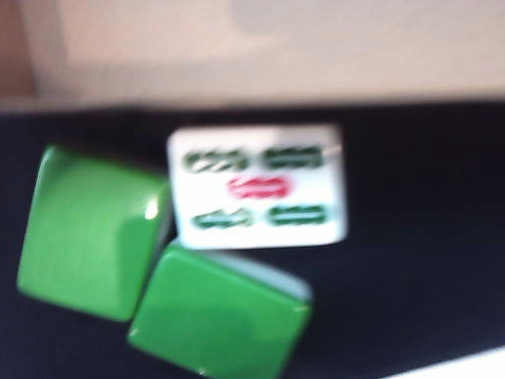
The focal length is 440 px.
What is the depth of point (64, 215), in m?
0.119
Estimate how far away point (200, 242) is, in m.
0.121
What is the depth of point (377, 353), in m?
0.156
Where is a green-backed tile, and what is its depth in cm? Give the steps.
Position in the image: (98, 219)
Edge pixels: (71, 307), (112, 163)
Apparent size = sqrt((112 - 71)^2 + (307 - 163)^2) = 150 px
Physical size: about 4.2 cm
Distance from the camera = focal length * physical size / apparent size = 440 * 4.2 / 150 = 12.3 cm
